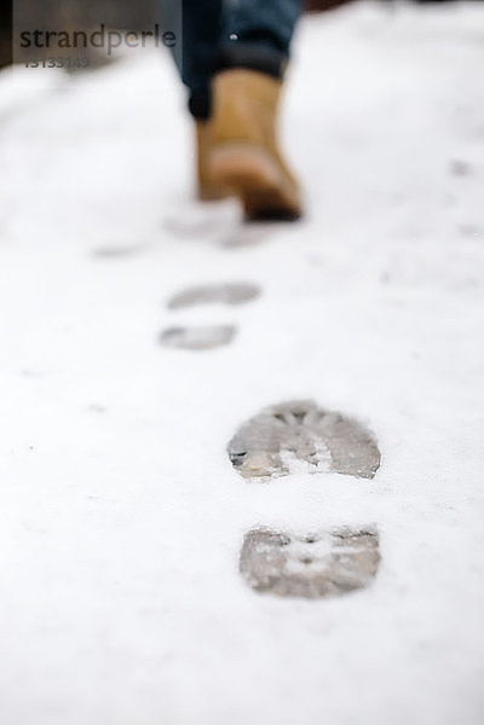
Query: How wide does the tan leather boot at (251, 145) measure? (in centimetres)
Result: 8.8 cm
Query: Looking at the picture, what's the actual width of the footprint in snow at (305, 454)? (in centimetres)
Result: 12.3 cm
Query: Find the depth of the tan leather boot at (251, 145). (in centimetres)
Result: 128.2 cm
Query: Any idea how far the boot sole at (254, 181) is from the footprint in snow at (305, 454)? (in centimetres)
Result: 49.9 cm
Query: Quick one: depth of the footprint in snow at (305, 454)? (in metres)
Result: 0.899 m
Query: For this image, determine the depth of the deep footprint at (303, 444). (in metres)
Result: 0.909 m
